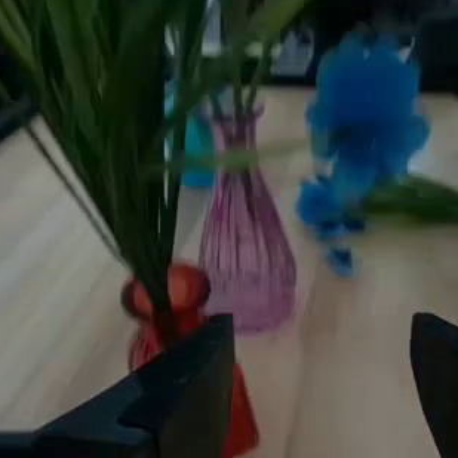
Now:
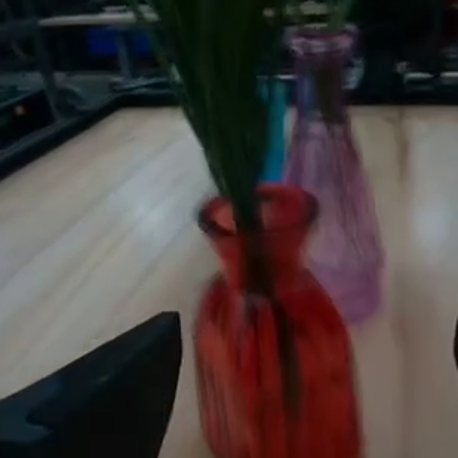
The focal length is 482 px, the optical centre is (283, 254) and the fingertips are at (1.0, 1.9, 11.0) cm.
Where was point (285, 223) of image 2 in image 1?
[186, 301]
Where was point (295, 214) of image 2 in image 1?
[194, 293]
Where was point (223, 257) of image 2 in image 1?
[143, 325]
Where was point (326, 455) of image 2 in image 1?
[229, 447]
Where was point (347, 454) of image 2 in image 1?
[245, 444]
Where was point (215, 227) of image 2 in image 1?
[135, 310]
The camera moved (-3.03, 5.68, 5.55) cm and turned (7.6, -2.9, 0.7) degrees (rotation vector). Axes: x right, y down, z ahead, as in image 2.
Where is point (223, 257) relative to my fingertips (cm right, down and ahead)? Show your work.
Match in image 1: (143, 325)
Lens distortion: small
Without the rotation = (143, 325) rotated by (-7.6, 2.9, -0.7) degrees = (167, 392)
Disparity in y = 392 − 257 = 135 px
Pixels from centre = 392 − 254 = 138 px
Depth = (focal length × move down − pixels from centre × move ahead) ÷ disparity = (482 × 5.68 − 138 × 5.55) ÷ 135 = (2737.76 − 765.9) ÷ 135 = 1971.86 ÷ 135 = 14.6 cm
Right of the camera = (x − centre x) × depth ÷ focal length = (223 − 283) × 14.6 ÷ 482 = -1.8 cm
Down from the camera = (y − centre y) × depth ÷ focal length = (257 − 254) × 14.6 ÷ 482 = 0.1 cm
From the fingertips = (right, down, depth) − fingertips = (-1.8, 0.1, 14.6) − (1.0, 1.9, 11.0) = (-2.8, -1.8, 3.6) cm
If I closed now, would that point be between the fingertips? no
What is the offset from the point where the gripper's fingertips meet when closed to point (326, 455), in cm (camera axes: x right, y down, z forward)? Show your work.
Match in image 1: (229, 447)
Lens distortion: small
Without the rotation = (229, 447) rotated by (-7.6, 2.9, -0.7) degrees = (254, 525)
Disparity in x = 254 − 326 = -72 px
Pixels from centre = 254 − 283 = -29 px
Depth = (focal length × move right − pixels from centre × move ahead) ÷ disparity = (482 × (-3.03) − (-29) × 5.55) ÷ (-72) = (-1460.46 − (-160.95)) ÷ (-72) = -1299.51 ÷ (-72) = 18.0 cm
Right of the camera = (x − centre x) × depth ÷ focal length = (326 − 283) × 18.0 ÷ 482 = 1.6 cm
Down from the camera = (y − centre y) × depth ÷ focal length = (455 − 254) × 18.0 ÷ 482 = 7.5 cm
From the fingertips = (right, down, depth) − fingertips = (1.6, 7.5, 18.0) − (1.0, 1.9, 11.0) = (0.6, 5.6, 7.0) cm
If I closed now, would that point be between the fingertips? no
